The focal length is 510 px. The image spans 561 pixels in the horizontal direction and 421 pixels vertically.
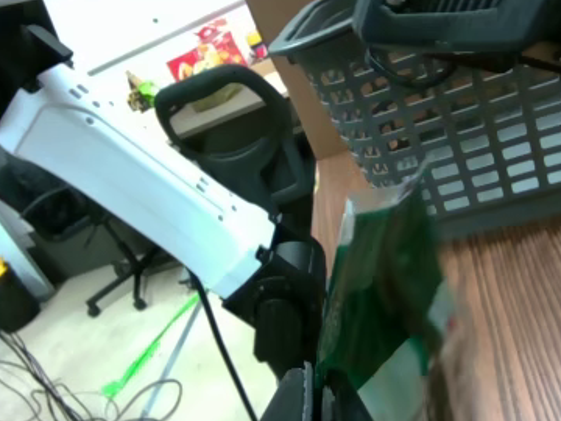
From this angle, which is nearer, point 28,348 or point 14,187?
point 14,187

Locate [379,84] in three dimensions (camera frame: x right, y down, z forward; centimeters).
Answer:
(9.5, -12.0, 47.6)

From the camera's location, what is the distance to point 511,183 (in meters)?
0.508

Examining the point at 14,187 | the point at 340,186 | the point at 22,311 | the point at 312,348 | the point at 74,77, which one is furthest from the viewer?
the point at 22,311

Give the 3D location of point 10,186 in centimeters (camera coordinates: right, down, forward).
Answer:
(-110.9, -10.1, 216.0)

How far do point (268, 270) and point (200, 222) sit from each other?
60 mm

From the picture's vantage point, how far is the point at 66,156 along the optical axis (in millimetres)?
357

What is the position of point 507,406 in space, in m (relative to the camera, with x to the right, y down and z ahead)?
(0.175, 0.151, 0.377)

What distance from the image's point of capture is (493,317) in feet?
1.495

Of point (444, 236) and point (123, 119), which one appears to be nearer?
point (123, 119)

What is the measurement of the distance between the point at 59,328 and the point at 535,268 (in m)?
2.714

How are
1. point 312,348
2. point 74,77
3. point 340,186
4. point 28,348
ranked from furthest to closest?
point 28,348 > point 340,186 > point 312,348 > point 74,77

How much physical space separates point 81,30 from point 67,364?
61.47 inches

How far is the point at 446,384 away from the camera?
41.9 centimetres

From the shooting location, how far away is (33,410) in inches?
84.00

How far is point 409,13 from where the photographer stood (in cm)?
16.8

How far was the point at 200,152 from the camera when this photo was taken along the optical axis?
212.3cm

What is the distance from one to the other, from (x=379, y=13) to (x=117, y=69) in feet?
8.454

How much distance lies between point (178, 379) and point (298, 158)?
3.083 feet

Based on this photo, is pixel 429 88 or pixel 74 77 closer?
pixel 74 77

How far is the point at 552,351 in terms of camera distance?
15.63 inches

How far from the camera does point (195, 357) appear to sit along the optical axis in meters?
1.983
